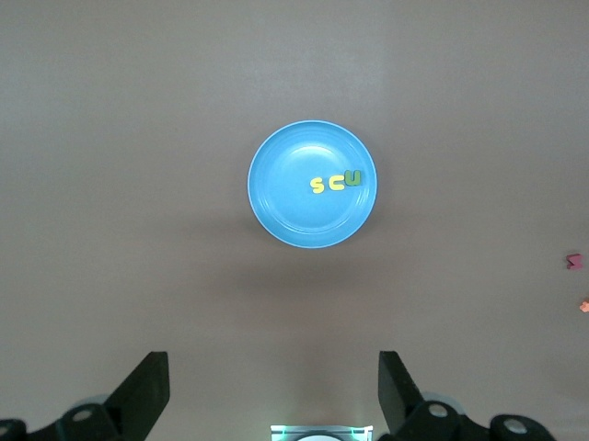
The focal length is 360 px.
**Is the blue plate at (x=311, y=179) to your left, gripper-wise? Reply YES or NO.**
NO.

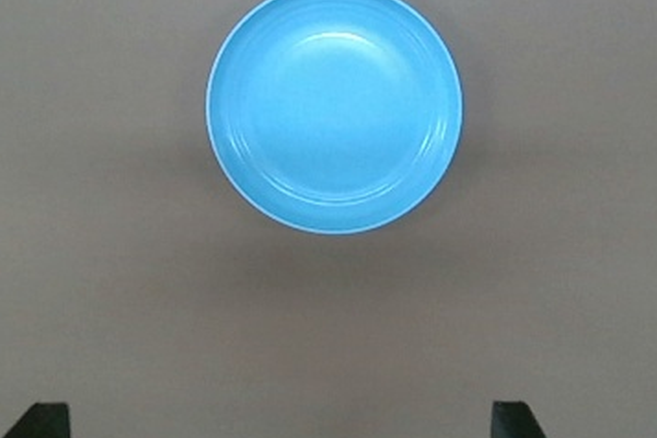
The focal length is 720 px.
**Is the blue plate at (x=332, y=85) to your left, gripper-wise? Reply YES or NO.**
NO.

